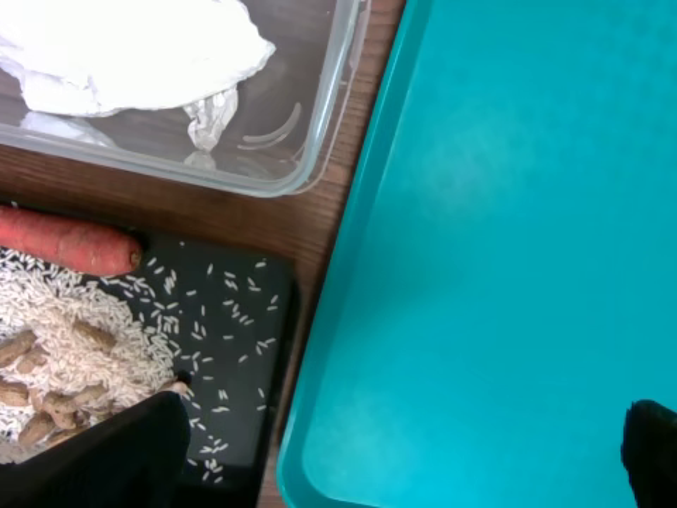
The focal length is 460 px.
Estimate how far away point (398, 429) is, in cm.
31.8
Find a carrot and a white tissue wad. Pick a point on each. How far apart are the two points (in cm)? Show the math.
Carrot: at (75, 244), depth: about 24.4 cm
White tissue wad: at (103, 57), depth: about 21.9 cm
Offset in the image plane: about 9.5 cm
Depth offset = 24.4 - 21.9 = 2.5 cm
Straight-line distance = sqrt(offset in the image plane^2 + depth offset^2) = sqrt(9.5^2 + 2.5^2) = 9.8 cm
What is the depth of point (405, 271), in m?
0.295
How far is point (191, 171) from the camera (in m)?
0.249
